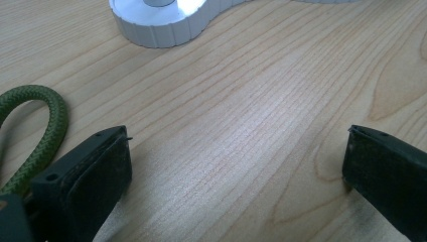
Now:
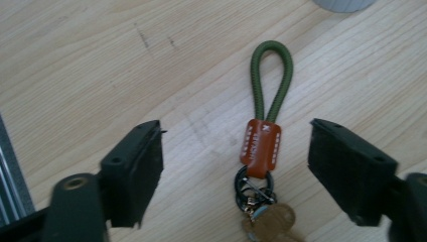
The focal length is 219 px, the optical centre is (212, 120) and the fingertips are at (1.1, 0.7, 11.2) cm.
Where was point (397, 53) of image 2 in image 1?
[225, 97]
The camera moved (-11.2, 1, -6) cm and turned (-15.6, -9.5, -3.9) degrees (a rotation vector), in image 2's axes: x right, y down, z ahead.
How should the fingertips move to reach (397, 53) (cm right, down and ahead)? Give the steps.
Match in image 1: (225, 97)
Lens distortion: small
Corrected for the turn = (225, 97) rotated by (15.6, 9.5, 3.9) degrees = (268, 34)
Parallax in x = 268 - 397 = -129 px
Pixels from centre = 268 - 212 = 56 px
Depth = (focal length * move right - pixels from centre * move ahead) / parallax = (219 * (-11.2) - 56 * (-6)) / (-129) = (-2452.8 - (-336)) / (-129) = -2116.8 / (-129) = 16.4 cm
Right of the camera: about 14.0 cm
Down from the camera: about -5.1 cm
Offset = (right, down, depth) - fingertips = (14.0, -5.1, 16.4) - (1.1, 0.7, 11.2) = (12.9, -5.8, 5.2) cm
Between the fingers? no
